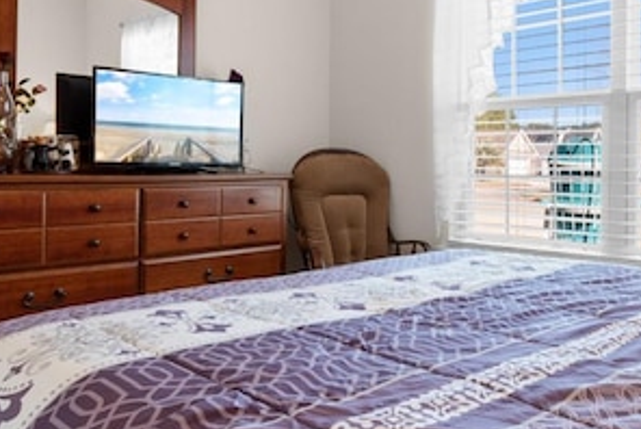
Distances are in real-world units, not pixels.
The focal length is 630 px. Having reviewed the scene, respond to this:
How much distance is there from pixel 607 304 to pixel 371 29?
279 centimetres

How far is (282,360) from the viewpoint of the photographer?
108cm

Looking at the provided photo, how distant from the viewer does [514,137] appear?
3202mm

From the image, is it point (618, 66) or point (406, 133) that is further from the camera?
point (406, 133)

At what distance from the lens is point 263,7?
3.82 metres

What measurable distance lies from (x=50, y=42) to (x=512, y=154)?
231 centimetres

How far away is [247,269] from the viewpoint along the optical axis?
330 cm

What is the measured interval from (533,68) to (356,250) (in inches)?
56.6

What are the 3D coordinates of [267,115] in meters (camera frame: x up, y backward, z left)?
(0.61, -3.90, 0.30)

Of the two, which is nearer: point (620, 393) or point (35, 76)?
point (620, 393)

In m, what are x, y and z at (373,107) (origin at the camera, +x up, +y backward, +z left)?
(0.68, -3.89, -0.34)

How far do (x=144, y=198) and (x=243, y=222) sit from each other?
0.52 metres

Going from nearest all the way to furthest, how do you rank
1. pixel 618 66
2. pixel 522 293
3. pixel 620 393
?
1. pixel 620 393
2. pixel 522 293
3. pixel 618 66

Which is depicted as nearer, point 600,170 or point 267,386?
point 267,386

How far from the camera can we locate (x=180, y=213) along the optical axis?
304 cm

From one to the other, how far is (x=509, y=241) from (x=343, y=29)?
1788 mm

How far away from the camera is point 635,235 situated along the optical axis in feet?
8.96

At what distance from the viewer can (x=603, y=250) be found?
9.34 feet

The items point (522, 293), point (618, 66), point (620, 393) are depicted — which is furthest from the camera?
point (618, 66)

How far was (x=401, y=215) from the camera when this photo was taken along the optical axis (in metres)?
3.78

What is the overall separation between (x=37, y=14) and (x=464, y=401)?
2880 mm

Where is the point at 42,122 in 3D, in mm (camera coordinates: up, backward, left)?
(436, -3074, 1239)

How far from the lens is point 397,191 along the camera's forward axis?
379cm
